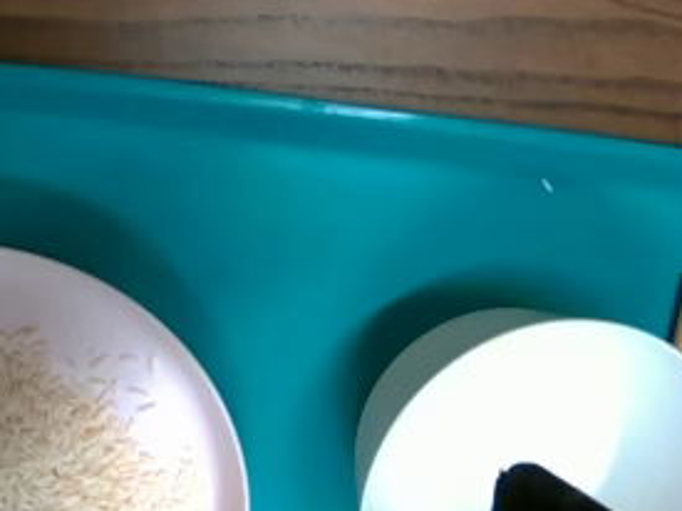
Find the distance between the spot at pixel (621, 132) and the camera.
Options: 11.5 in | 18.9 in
11.5 in

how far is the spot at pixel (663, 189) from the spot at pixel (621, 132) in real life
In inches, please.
1.0 in

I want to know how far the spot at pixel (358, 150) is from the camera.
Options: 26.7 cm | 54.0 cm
26.7 cm

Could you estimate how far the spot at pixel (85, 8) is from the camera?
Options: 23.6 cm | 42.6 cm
23.6 cm

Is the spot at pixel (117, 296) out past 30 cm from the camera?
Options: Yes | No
No

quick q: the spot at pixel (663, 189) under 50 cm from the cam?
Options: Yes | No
Yes

